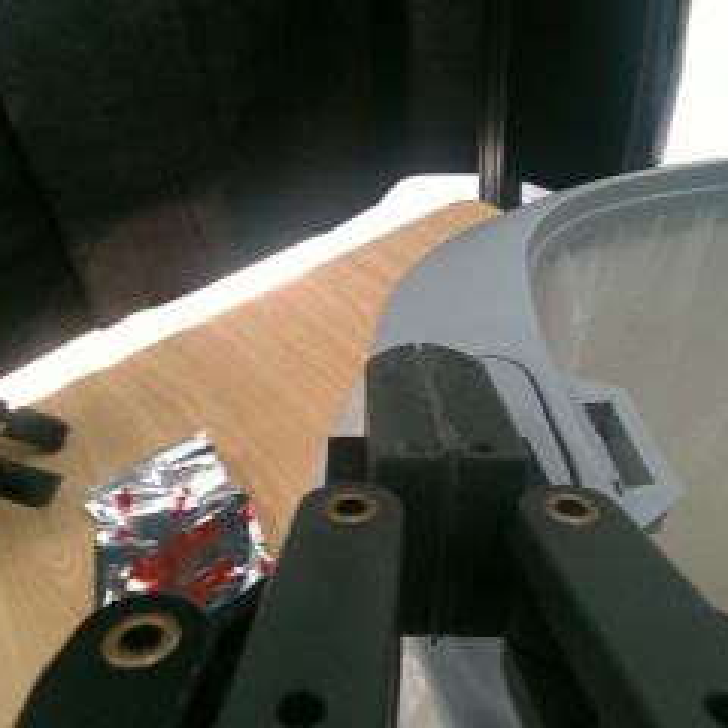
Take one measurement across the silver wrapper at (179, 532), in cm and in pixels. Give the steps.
Physical size ≈ 9.8 cm
Edge pixels: (97, 573), (247, 499)
Size in the image = √((247 − 97)² + (573 − 499)²) = 167 px
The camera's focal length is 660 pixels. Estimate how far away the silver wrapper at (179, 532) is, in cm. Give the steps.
Depth = focal length × physical size / size in the image = 660 × 9.8 / 167 = 38.7 cm
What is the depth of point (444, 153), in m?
1.670
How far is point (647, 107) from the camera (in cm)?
155.0
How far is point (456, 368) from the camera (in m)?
0.102
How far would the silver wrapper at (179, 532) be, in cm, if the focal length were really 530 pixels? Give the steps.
Depth = focal length × physical size / size in the image = 530 × 9.8 / 167 = 31.1 cm
